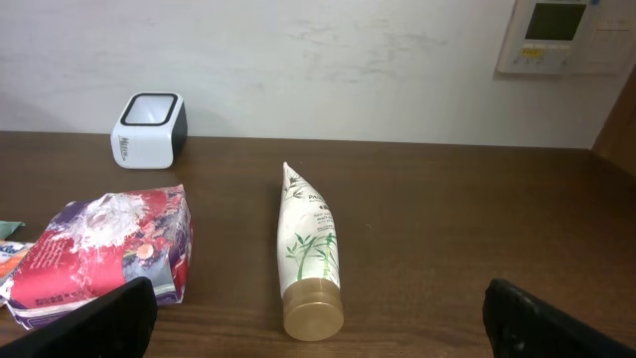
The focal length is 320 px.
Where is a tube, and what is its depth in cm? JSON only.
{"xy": [308, 244], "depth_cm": 29.0}
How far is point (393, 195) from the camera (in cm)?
46.6
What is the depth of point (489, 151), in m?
0.621
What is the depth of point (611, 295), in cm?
31.6
